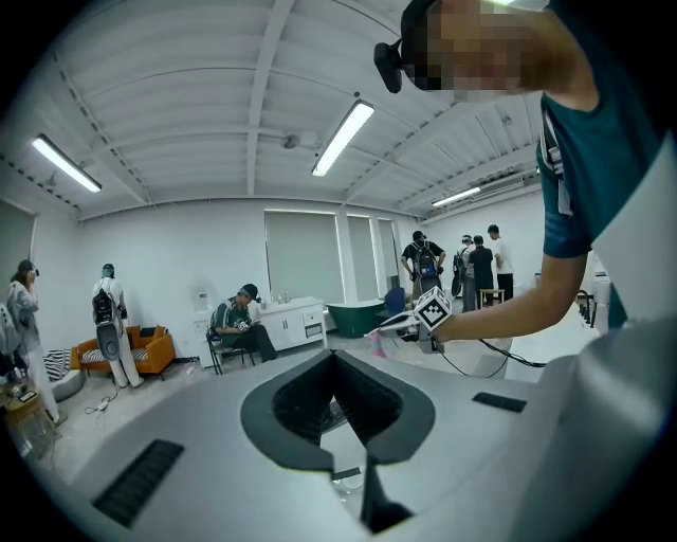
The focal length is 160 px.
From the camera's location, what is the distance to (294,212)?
3199mm

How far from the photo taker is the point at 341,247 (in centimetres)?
368.1

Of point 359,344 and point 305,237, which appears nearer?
point 359,344

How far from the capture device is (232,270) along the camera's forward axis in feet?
8.25

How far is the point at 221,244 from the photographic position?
2426 millimetres

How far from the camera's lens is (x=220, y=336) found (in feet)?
5.43

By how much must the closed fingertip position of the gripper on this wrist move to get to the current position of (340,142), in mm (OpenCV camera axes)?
(0, -1434, 1336)

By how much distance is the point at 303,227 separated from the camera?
10.775 feet

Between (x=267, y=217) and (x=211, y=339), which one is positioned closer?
(x=211, y=339)

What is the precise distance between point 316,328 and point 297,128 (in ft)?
9.59

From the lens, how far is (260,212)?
2807 mm

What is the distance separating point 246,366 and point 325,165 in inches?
121.77

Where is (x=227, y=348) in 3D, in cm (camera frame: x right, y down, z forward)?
(-141.6, 99.6, 167.2)

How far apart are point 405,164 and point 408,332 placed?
3.00 meters

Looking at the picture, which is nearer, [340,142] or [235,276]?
[340,142]

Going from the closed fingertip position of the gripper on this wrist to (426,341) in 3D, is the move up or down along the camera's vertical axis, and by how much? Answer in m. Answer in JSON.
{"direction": "down", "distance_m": 0.124}

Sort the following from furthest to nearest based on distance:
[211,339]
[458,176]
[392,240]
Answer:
[392,240] → [458,176] → [211,339]

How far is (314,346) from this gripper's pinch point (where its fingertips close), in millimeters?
2859

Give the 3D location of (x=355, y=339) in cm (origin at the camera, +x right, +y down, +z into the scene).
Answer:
(31.5, 130.2, 287.5)

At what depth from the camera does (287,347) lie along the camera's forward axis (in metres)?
2.37

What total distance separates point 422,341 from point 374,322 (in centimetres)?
288.8

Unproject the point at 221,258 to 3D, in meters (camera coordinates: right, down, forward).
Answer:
(-2.055, -0.207, 2.420)

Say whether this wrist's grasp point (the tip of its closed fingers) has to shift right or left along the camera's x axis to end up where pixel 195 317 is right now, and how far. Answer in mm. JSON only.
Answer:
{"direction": "left", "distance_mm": 2173}

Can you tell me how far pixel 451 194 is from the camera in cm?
311.9

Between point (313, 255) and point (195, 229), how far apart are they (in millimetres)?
2332

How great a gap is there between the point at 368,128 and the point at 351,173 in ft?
3.37

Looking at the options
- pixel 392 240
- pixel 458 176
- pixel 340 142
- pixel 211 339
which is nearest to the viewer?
pixel 340 142
